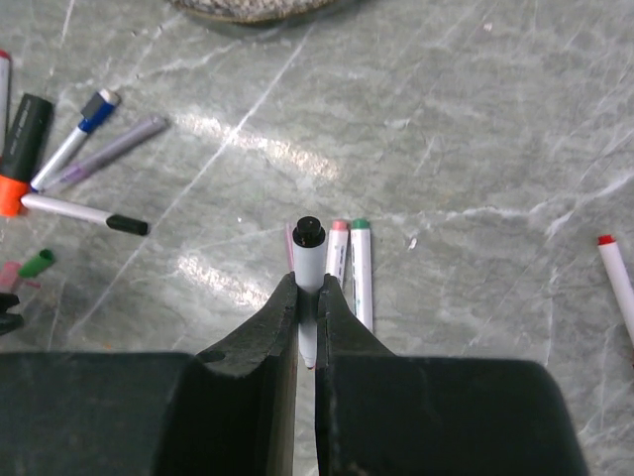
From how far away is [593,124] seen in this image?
0.244 metres

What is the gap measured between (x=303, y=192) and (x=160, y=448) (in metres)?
0.257

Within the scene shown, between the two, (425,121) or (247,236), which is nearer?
(425,121)

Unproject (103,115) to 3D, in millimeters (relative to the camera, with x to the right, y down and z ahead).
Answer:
(-182, -99, 317)

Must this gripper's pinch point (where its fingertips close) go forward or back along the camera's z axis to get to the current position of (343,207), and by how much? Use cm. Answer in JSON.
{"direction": "forward", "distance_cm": 12.9}

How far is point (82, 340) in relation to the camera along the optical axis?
327 mm

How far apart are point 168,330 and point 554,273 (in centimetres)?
28.3

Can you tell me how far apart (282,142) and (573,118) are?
19.5 centimetres

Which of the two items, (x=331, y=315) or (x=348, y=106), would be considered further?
(x=348, y=106)

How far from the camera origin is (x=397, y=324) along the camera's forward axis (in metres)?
0.270

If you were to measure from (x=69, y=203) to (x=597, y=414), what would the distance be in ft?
1.371

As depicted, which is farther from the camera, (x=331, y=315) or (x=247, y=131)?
(x=247, y=131)

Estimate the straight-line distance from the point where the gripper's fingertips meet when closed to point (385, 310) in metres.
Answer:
0.136

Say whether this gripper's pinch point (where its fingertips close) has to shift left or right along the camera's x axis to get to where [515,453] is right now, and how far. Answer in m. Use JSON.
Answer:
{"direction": "right", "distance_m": 0.020}

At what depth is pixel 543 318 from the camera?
25.0cm

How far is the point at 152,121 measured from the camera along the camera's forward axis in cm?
30.4

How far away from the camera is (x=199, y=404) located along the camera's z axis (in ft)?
0.138

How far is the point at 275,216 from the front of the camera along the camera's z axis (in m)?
0.290

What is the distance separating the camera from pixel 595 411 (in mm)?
244

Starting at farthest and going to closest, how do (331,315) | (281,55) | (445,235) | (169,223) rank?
1. (169,223)
2. (281,55)
3. (445,235)
4. (331,315)

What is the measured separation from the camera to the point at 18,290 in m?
0.342

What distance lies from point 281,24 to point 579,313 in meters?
0.288

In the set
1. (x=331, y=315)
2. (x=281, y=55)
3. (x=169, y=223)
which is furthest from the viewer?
(x=169, y=223)

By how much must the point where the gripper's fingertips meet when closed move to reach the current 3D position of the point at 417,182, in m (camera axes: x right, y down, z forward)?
(0.069, -0.055, 0.118)

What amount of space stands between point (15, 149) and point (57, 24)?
11.4cm

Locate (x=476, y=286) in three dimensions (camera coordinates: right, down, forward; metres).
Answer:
(0.102, 0.034, 0.259)

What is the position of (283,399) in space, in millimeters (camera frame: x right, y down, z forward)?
(-9, 36, 86)
